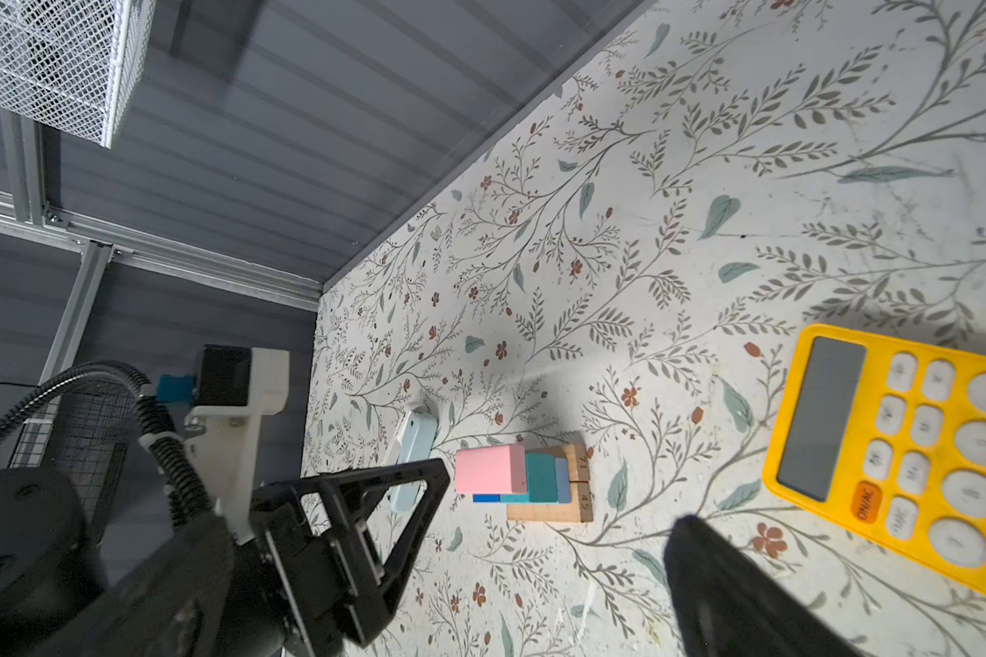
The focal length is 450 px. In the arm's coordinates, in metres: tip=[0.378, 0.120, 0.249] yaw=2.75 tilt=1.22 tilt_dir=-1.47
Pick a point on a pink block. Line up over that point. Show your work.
Pink block: pixel (487, 468)
Spot straight below the gripper: (821, 540)
Gap right in the image ≈ -0.164 m
Gap up in the image ≈ 0.045 m
Image right, in the arm's axes = (cos(yaw), sin(yaw)) = (cos(2.75), sin(2.75)) = (-0.924, 0.382)
Image up, in the arm's axes = (-sin(yaw), cos(yaw)) = (-0.382, -0.924)
Move = gap right × image right + gap up × image up = -0.164 × (-0.924, 0.382) + 0.045 × (-0.382, -0.924) = (0.134, -0.104) m
Target = tip + move = (0.378, 0.120) + (0.134, -0.104) = (0.512, 0.016) m
Distance to move = √(0.134² + (-0.104)²) = 0.170 m
Lined up before the move (within 0.02 m)? 0.170 ≥ 0.02, so no
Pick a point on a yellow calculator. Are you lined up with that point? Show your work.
Yellow calculator: pixel (944, 449)
Spot straight below the gripper: (821, 540)
Gap right in the image ≈ 0.059 m
Gap up in the image ≈ 0.031 m
Image right, in the arm's axes = (cos(yaw), sin(yaw)) = (cos(2.75), sin(2.75)) = (-0.924, 0.382)
Image up, in the arm's axes = (-sin(yaw), cos(yaw)) = (-0.382, -0.924)
Move = gap right × image right + gap up × image up = 0.059 × (-0.924, 0.382) + 0.031 × (-0.382, -0.924) = (-0.066, -0.006) m
Target = tip + move = (0.378, 0.120) + (-0.066, -0.006) = (0.312, 0.114) m
Distance to move = √((-0.066)² + (-0.006)²) = 0.066 m
Lined up (within 0.02 m)? 0.066 ≥ 0.02, so no
